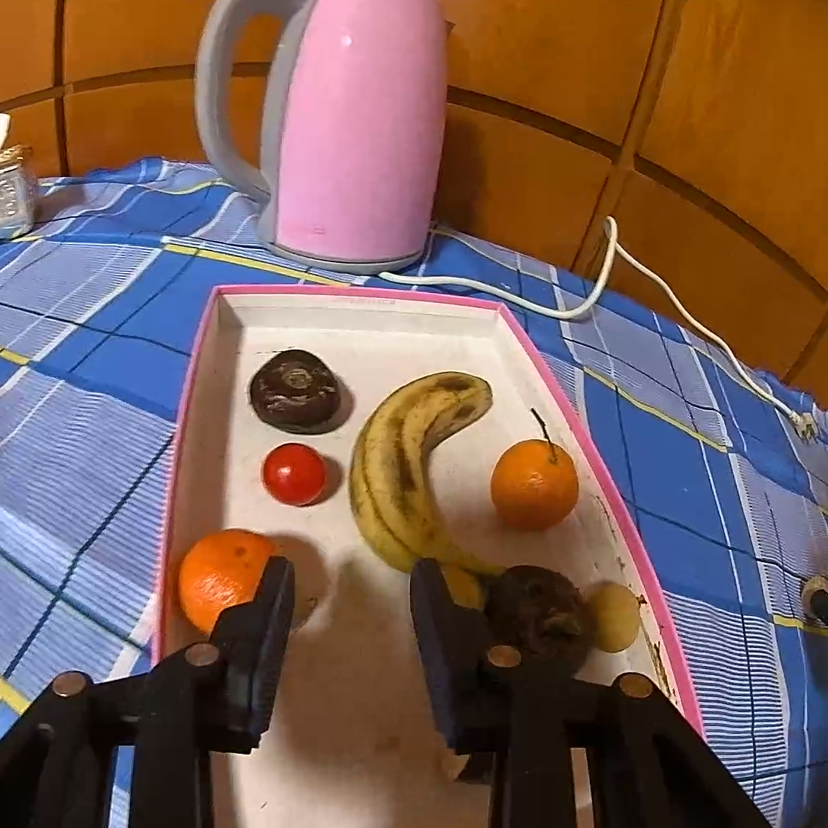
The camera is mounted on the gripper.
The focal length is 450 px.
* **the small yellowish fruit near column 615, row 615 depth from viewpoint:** 148 millimeters
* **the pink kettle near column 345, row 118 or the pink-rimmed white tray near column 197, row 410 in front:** the pink-rimmed white tray
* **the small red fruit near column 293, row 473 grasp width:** 28 millimeters
